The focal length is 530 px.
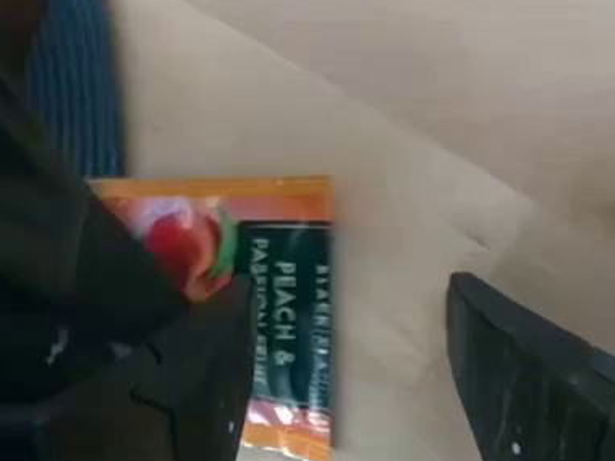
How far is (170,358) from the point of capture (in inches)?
2.63

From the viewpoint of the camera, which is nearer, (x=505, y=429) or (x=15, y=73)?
(x=505, y=429)

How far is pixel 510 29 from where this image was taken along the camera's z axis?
0.324ft

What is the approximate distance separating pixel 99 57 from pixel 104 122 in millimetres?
19

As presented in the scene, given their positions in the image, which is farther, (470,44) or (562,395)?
(470,44)

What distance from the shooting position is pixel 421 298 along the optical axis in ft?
0.357

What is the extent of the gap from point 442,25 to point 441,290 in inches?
2.12

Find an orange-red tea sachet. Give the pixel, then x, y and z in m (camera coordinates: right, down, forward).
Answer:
[279, 322], at (-0.006, 0.021, 0.122)

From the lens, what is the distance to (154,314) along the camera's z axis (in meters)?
0.104

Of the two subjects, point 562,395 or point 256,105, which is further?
point 256,105

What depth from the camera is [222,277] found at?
0.418 feet

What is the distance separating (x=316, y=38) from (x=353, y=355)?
71 mm

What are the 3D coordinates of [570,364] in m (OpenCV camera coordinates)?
(0.033, 0.017, 0.066)

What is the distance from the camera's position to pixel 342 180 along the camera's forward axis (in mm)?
116

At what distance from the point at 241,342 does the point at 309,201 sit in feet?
0.145

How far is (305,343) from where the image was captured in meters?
0.120

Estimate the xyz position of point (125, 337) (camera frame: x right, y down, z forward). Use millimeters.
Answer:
(-35, 20, 103)

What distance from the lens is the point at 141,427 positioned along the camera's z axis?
4.8 cm
